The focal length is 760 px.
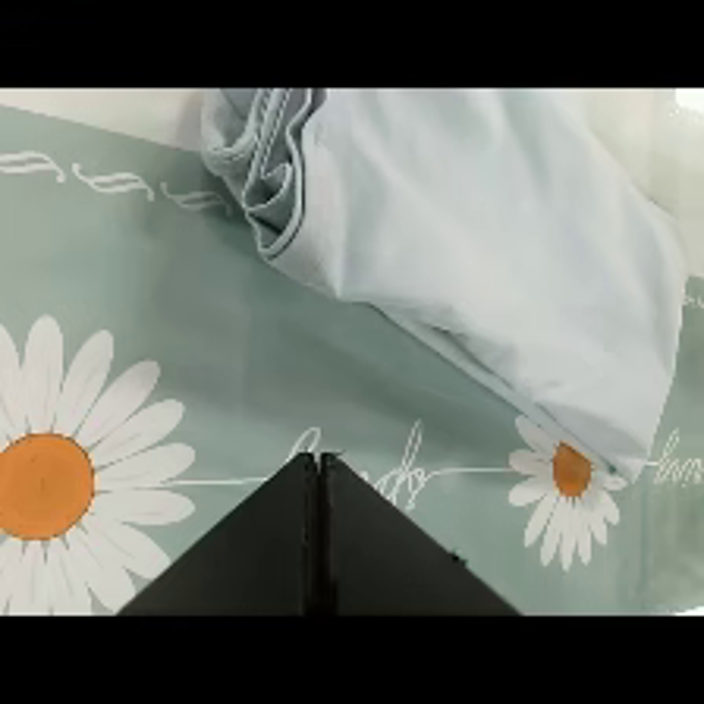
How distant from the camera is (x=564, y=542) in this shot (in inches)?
17.64

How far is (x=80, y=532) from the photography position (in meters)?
0.276

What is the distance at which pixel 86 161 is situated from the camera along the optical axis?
0.278 meters

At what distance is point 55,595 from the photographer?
0.271 meters

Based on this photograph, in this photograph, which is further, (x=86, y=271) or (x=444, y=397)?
(x=444, y=397)

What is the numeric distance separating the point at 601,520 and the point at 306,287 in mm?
260

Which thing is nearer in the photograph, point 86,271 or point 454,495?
point 86,271

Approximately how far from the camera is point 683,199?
52.8 centimetres

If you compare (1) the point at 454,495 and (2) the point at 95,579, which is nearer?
(2) the point at 95,579

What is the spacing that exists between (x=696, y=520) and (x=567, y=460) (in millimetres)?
161

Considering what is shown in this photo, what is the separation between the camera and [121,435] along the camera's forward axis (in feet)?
0.938

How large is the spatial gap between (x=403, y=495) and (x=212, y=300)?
0.138 m

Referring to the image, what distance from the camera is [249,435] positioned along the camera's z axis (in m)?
0.319

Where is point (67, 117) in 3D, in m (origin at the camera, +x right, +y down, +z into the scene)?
(-0.095, -0.090, 0.274)

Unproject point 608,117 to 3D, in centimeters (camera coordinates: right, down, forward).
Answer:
(17.6, -15.5, 47.4)

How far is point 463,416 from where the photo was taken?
1.302 ft

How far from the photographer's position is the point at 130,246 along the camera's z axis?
288mm

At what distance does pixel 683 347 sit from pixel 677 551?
143mm

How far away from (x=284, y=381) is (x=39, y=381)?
0.104 meters

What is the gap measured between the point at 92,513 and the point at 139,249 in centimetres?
10.1

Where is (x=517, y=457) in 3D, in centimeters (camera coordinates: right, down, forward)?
(10.6, 5.2, 42.3)
